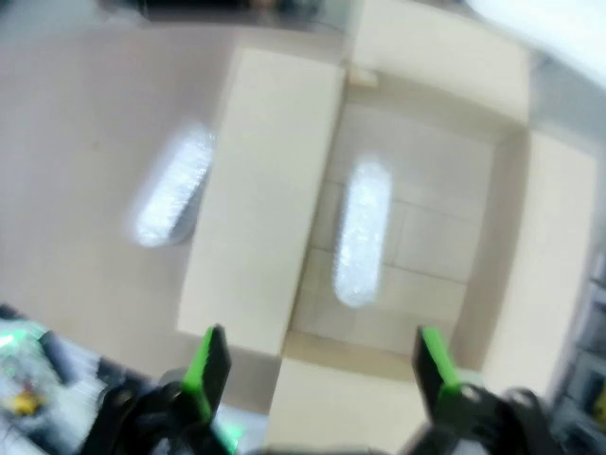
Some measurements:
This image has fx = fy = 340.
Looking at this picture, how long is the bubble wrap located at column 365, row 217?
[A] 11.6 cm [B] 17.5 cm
[B] 17.5 cm
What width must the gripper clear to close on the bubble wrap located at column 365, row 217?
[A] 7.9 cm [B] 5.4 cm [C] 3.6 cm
[B] 5.4 cm
